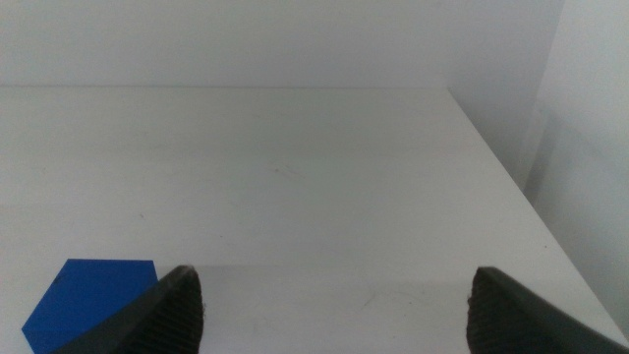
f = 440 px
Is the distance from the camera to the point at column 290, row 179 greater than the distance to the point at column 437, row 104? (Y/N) N
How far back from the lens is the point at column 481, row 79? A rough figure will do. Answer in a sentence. From the lens, the point at column 481, row 79 is about 64 cm away.
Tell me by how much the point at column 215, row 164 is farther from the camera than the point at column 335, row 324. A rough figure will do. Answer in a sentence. Seen from the camera, the point at column 215, row 164 lies further off than the point at column 335, row 324 by about 17 cm.
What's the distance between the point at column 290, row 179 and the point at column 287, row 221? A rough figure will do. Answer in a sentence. The segment joining the point at column 290, row 179 and the point at column 287, row 221 has a length of 7 cm.
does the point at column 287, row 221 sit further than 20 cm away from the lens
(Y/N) Y
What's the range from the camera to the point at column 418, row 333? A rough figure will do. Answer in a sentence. The point at column 418, row 333 has a depth from the camera of 28 cm.
